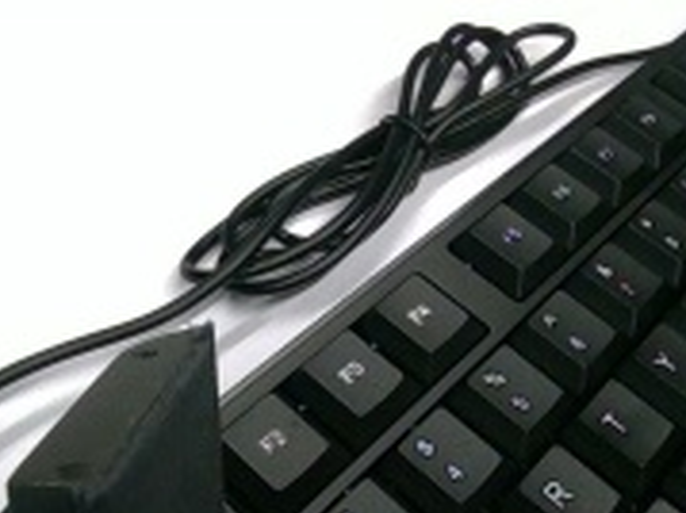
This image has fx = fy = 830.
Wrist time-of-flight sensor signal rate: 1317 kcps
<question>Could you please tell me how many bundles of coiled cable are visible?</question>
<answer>There is one bundle of coiled cable visible.</answer>
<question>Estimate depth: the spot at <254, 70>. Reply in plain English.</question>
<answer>Roughly 9.2in.</answer>
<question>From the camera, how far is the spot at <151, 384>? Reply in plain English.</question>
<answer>3.4in, roughly.</answer>
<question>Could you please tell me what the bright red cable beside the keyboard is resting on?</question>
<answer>The cable is actually black, and it is resting on a white surface.</answer>
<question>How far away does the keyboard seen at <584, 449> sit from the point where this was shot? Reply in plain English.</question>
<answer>5.7in, roughly.</answer>
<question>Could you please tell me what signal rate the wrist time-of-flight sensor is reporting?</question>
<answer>1317 kcps</answer>
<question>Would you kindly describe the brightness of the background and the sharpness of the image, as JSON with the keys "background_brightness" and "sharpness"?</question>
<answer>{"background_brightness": "bright", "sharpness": "slightly blurry"}</answer>
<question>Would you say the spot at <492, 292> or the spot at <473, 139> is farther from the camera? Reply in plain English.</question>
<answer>That's the spot at <473, 139>.</answer>
